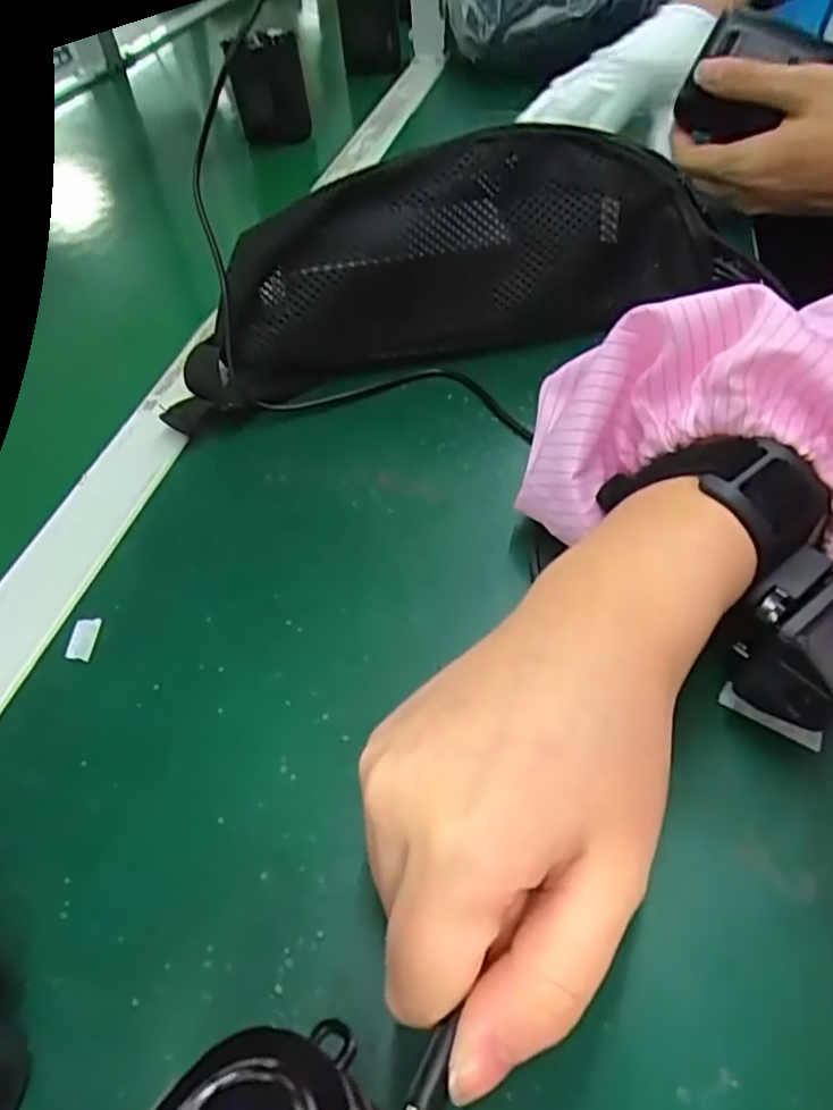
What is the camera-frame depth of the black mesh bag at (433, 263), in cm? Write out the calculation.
Edge pixels: (161, 418), (764, 270)
Real size across the view ≈ 33.4 cm
Size in the image = √((764 − 161)² + (418 − 270)²) = 621 px
Focal length ≈ 690 px
Distance = focal length × real size / size in the image = 690 × 33.4 / 621 = 37.1 cm
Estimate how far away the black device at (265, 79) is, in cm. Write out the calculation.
Edge pixels: (258, 30), (278, 145)
Real size across the view ≈ 10.6 cm
Size in the image = √((278 − 258)² + (145 − 30)²) = 117 px
Distance = focal length × real size / size in the image = 690 × 10.6 / 117 = 62.5 cm
